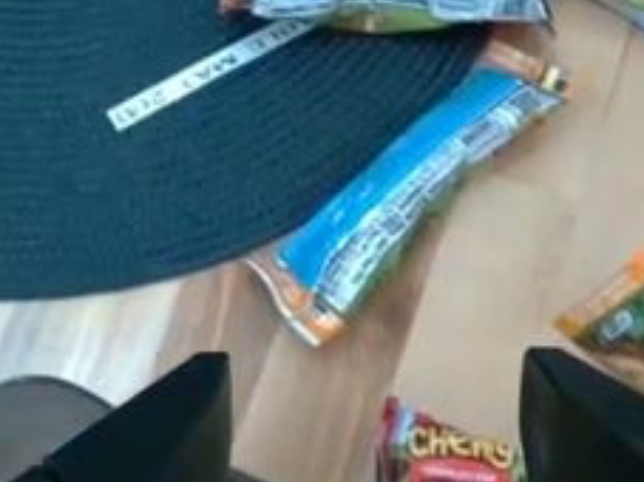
What's the camera depth reading for the surface at (214, 97)? Use m. It's 0.343 m away.
What's the camera depth reading for the surface at (131, 233)? Use m. It's 0.326 m away.
What's the camera depth reading for the surface at (560, 188)? Use m. It's 0.342 m away.
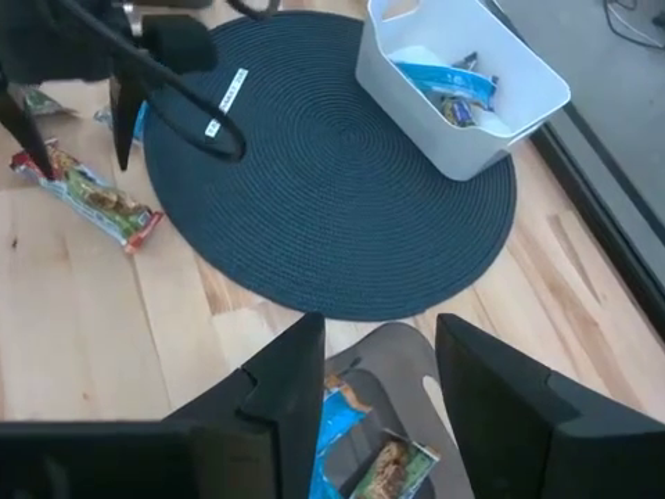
What's the camera depth reading for the white box located at (466, 81)? Use m. It's 0.479 m away.
What's the camera depth reading for the thin white stick located at (232, 92)? Use m. It's 0.453 m away.
What's the camera depth reading for the surface at (81, 392)? Use m. It's 0.302 m away.
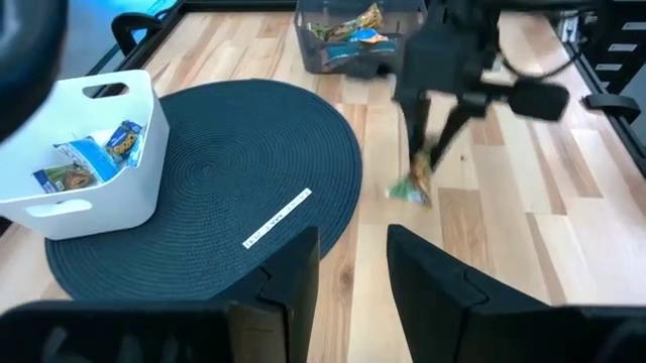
What's the camera depth reading for the bar located at (413, 189)? Use m. It's 0.368 m away.
What's the camera depth reading for the surface at (55, 202)? Use m. It's 0.303 m away.
What's the camera depth reading for the surface at (92, 113)? Use m. It's 0.433 m away.
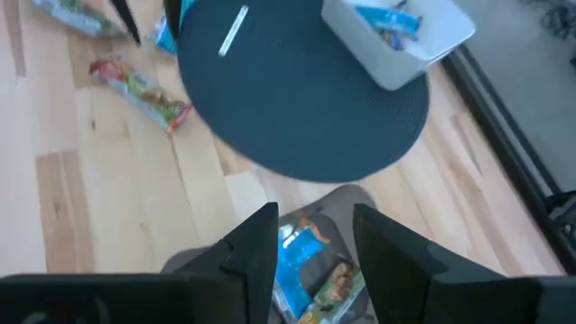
What's the camera depth reading for the surface at (199, 170)? Use m. It's 0.332 m away.
What's the camera depth reading for the thin white stick located at (232, 31)? Use m. It's 0.415 m away.
What's the camera depth reading for the surface at (295, 134)? Use m. It's 0.377 m away.
